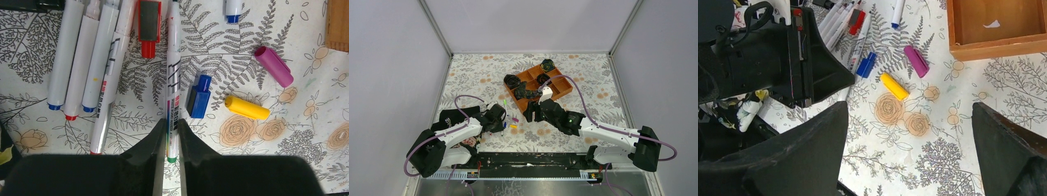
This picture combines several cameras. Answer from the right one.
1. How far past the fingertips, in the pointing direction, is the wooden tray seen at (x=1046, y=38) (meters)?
0.095
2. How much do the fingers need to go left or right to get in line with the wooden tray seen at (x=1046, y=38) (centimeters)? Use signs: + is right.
11.7
